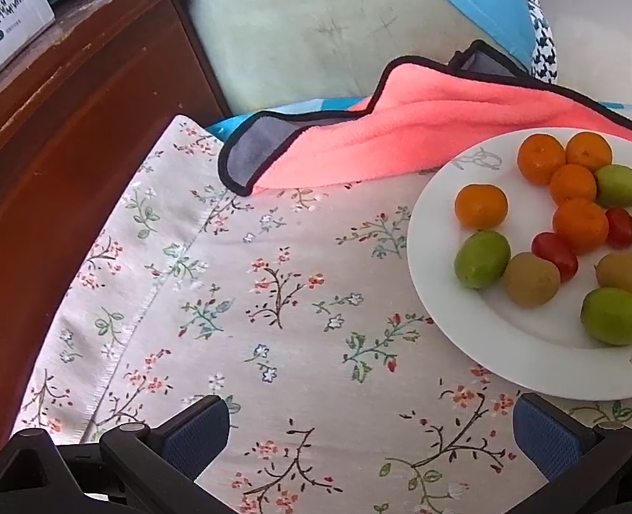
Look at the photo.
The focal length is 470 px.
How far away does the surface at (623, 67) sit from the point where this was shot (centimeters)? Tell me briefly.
Approximately 88.5 cm.
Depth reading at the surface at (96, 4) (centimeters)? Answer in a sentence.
It's roughly 30.9 cm from the lens.
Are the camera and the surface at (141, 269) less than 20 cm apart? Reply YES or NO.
NO
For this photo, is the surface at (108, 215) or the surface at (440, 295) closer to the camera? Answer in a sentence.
The surface at (440, 295) is nearer the lens.
